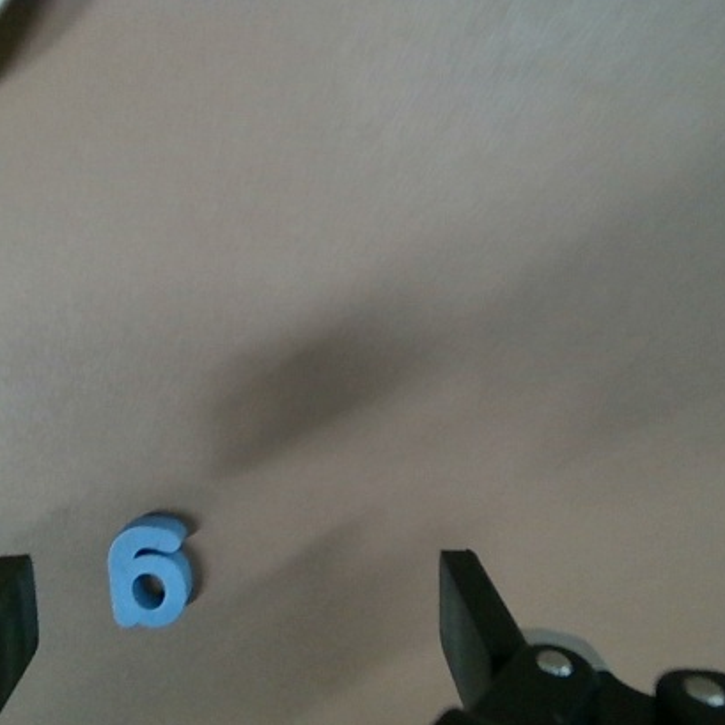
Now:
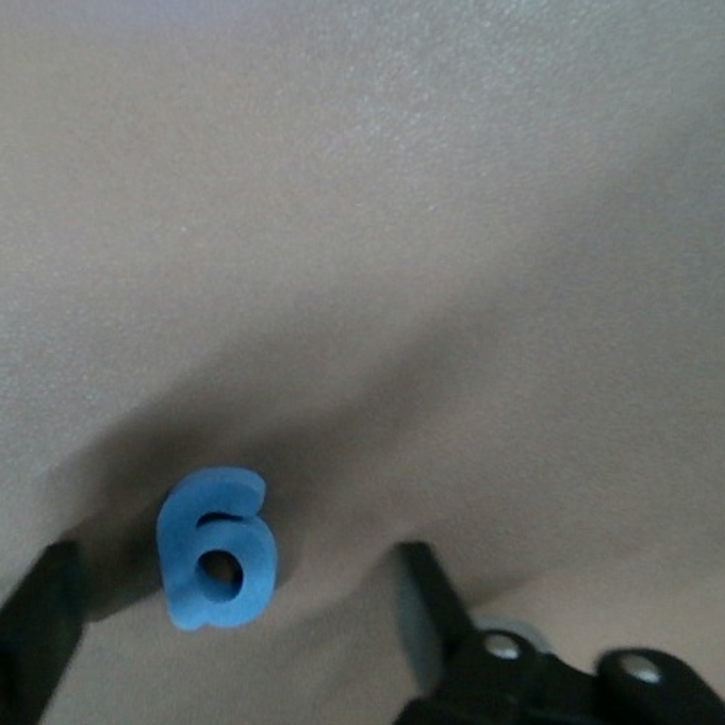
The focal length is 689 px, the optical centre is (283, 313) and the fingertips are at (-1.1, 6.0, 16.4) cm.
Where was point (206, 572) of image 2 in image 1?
[140, 586]
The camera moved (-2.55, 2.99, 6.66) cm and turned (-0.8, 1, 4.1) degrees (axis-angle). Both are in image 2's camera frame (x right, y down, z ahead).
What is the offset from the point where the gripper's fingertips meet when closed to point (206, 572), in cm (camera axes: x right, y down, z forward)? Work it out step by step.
Same point in image 1: (140, 586)
Lens distortion: small
Without the rotation = (140, 586) rotated by (0.8, -1, -4.1) degrees = (148, 586)
Shift in x = 148 - 206 = -58 px
Pixels from centre = 148 - 283 = -135 px
Depth = (focal length × move right - pixels from centre × move ahead) / shift = (689 × (-2.55) - (-135) × 6.66) / (-58) = (-1756.95 - (-899.1)) / (-58) = -857.85 / (-58) = 14.8 cm
Right of the camera = (x - centre x) × depth / focal length = (206 - 283) × 14.8 / 689 = -1.7 cm
Down from the camera = (y - centre y) × depth / focal length = (572 - 313) × 14.8 / 689 = 5.6 cm
From the fingertips = (right, down, depth) - fingertips = (-1.7, 5.6, 14.8) - (-1.1, 6.0, 16.4) = (-0.6, -0.4, -1.6) cm
Between the fingers? yes
